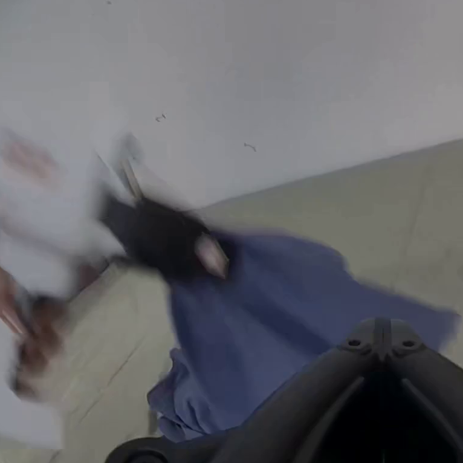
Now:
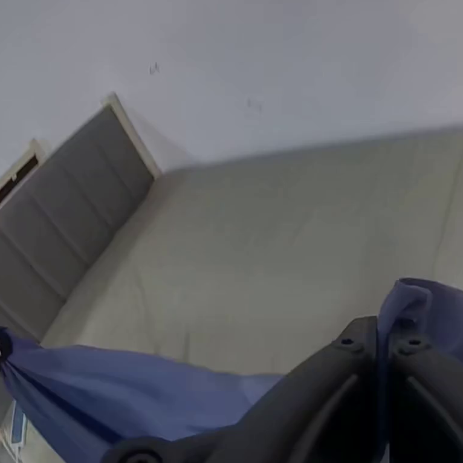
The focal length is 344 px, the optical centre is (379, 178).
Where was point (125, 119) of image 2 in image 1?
[128, 164]
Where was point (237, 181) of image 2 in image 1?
[233, 210]
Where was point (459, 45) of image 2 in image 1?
[417, 80]
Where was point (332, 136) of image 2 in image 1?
[317, 170]
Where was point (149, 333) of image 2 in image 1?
[146, 314]
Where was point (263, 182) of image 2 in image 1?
[258, 206]
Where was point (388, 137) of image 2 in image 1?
[366, 164]
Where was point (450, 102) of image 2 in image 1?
[415, 130]
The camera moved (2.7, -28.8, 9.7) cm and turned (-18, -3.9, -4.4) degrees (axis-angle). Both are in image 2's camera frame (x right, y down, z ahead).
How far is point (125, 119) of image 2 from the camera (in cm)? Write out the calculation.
In image 1: (128, 164)
Lens distortion: too large to triangulate
Depth ~ 108.7 cm
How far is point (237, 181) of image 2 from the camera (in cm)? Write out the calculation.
In image 1: (233, 210)
Lens distortion: too large to triangulate
Depth ~ 102.1 cm
